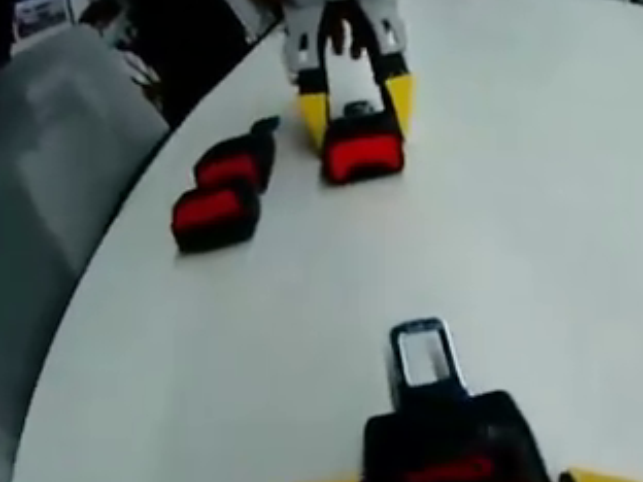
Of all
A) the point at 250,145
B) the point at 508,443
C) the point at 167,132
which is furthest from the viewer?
the point at 167,132

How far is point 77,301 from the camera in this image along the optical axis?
10.31 inches

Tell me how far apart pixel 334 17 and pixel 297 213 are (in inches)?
7.25

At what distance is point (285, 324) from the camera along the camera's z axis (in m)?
0.192

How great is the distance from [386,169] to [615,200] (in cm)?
13.9

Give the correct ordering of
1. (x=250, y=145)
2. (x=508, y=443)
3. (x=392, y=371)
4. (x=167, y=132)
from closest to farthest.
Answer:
1. (x=508, y=443)
2. (x=392, y=371)
3. (x=250, y=145)
4. (x=167, y=132)

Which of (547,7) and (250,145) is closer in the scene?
(250,145)

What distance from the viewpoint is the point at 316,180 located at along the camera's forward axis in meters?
0.295

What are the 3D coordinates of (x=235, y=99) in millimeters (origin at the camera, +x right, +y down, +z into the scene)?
(-119, -182, 544)

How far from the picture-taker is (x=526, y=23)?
0.669m

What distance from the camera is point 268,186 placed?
0.306 meters

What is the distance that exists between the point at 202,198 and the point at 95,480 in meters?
0.156

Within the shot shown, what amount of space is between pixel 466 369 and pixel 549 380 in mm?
31

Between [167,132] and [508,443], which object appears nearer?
[508,443]

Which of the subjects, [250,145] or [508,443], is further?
[250,145]

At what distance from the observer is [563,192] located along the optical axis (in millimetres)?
221

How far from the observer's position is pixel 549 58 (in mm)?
459

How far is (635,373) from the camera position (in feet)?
0.399

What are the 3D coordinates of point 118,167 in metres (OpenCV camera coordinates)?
(-0.213, -0.077, 0.412)

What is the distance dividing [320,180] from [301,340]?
0.139 meters

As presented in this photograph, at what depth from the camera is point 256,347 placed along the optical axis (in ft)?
0.608

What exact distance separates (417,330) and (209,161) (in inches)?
7.66

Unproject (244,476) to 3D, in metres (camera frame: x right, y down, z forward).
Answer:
(-0.032, 0.080, 0.137)
